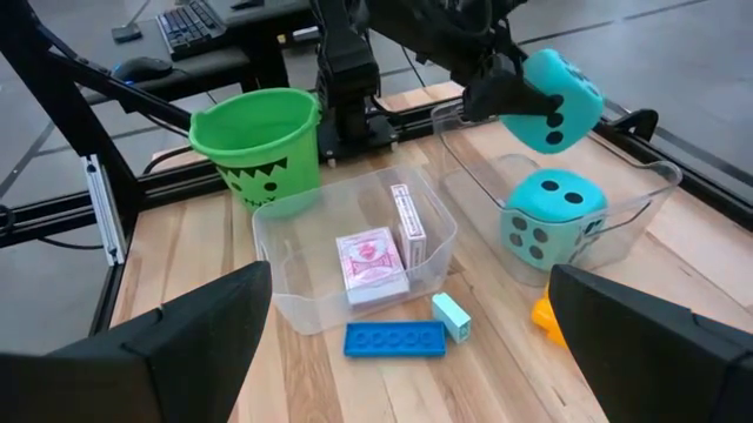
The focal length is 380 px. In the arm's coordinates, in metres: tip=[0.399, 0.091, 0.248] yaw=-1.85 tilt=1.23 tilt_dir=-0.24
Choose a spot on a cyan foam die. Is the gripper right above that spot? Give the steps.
Cyan foam die: pixel (555, 197)
Where the gripper would land: below the image
Error right in the image: about 0.154 m
Error up in the image: about 0.237 m
Image right, in the arm's axes = (cos(yaw), sin(yaw)) = (cos(-1.85), sin(-1.85)) = (-0.276, -0.961)
Image up, in the arm's axes = (-sin(yaw), cos(yaw)) = (0.961, -0.276)
Move = error right * image right + error up * image up = 0.154 * (-0.276, -0.961) + 0.237 * (0.961, -0.276) = (0.185, -0.213) m
Goal = tip + move = (0.399, 0.091) + (0.185, -0.213) = (0.584, -0.122) m
Length of the move = sqrt(0.185^2 + (-0.213)^2) = 0.282 m
Lined up (within 0.02 m)? 0.282 >= 0.02, so no
